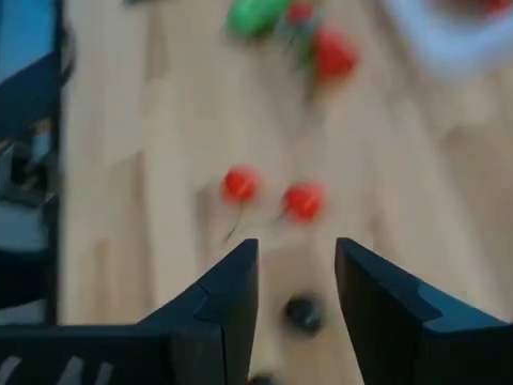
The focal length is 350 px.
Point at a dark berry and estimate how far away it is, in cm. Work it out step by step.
Location: (301, 313)
Edge pixels: (285, 315), (323, 315)
Size in pixels = 323 - 285 = 38 px
Real size ≈ 2.2 cm
Distance = focal length · real size / size in pixels = 350 · 2.2 / 38 = 20.3 cm
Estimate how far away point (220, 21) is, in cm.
32.7
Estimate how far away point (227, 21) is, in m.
0.305
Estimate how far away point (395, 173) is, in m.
0.227
